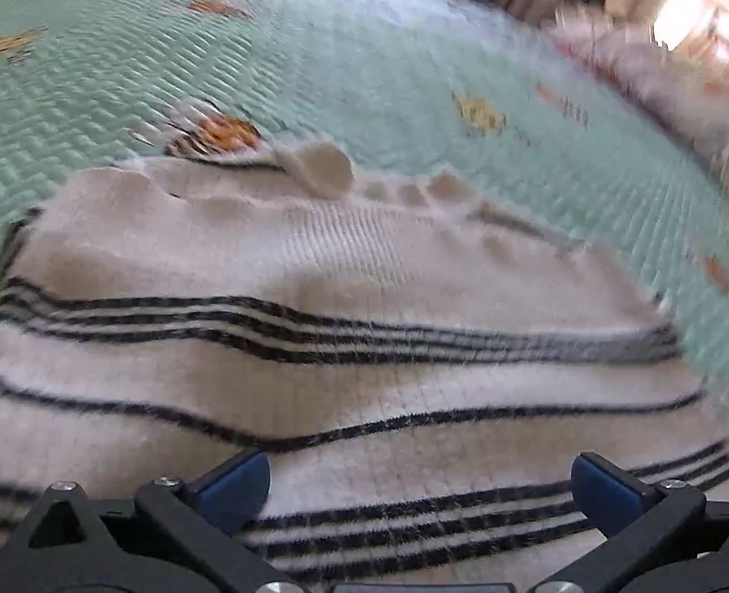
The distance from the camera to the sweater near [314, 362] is 17.8 centimetres.
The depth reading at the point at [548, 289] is 27.7 centimetres.
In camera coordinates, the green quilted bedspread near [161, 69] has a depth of 39.6 centimetres.
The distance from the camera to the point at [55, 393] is 13.3 centimetres.
